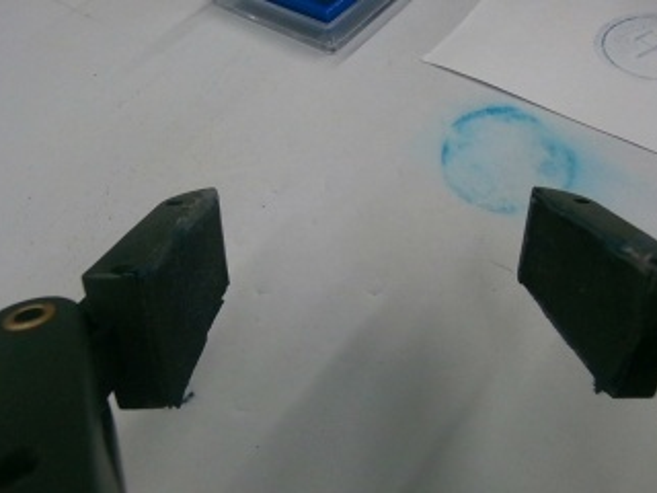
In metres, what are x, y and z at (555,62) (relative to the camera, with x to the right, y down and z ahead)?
(0.091, -0.074, 0.174)

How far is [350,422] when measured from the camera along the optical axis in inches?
4.66

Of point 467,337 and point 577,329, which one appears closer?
point 577,329

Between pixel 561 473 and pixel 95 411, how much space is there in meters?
0.103

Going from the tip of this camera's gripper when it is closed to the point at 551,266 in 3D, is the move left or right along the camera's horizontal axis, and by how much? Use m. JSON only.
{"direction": "right", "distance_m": 0.036}

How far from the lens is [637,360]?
0.235 feet

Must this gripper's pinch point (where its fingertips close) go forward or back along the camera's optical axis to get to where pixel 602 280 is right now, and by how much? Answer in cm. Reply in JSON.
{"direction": "back", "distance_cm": 3.1}

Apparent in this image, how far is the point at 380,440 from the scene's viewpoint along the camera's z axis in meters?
0.115

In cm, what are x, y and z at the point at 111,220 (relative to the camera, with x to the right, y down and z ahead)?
(-8.0, -1.0, 17.0)

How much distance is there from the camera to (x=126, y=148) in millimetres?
190

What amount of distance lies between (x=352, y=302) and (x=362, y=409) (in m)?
0.032

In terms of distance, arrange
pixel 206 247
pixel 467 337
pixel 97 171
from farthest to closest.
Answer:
pixel 97 171 → pixel 467 337 → pixel 206 247

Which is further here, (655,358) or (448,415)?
(448,415)

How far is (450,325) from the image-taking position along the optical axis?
0.417ft

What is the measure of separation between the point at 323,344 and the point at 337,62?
12.8cm

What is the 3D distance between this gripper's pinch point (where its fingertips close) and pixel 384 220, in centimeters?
4.3

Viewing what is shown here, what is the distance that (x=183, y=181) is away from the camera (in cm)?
17.4

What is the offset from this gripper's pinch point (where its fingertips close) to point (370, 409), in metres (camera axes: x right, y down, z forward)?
(0.001, 0.048, 0.012)

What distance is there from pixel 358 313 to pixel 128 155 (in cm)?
12.1

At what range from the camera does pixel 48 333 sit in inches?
2.64

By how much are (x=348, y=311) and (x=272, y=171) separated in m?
0.065

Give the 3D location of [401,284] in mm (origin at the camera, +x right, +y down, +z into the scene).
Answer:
(23, 12, 137)

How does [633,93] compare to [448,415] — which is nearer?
[448,415]

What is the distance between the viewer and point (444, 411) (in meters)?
0.116

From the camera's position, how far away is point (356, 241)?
14.7 cm

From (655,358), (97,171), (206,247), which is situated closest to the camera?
(655,358)

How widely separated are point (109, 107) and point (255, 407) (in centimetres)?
15.6
